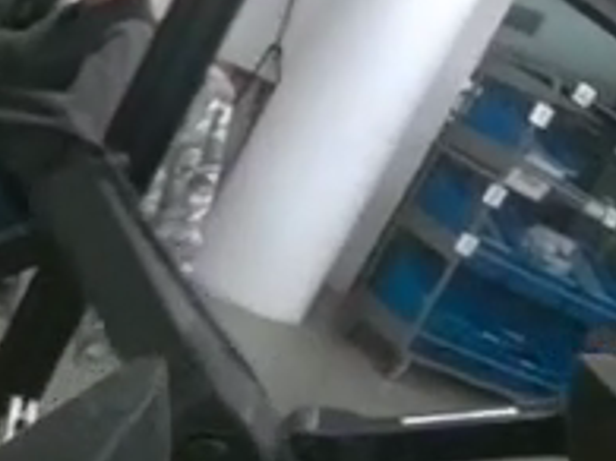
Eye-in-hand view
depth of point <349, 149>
4.85 metres.
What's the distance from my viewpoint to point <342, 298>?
5.52 metres.
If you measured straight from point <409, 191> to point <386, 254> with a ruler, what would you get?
0.36 metres.
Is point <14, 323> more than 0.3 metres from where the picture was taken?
Yes.
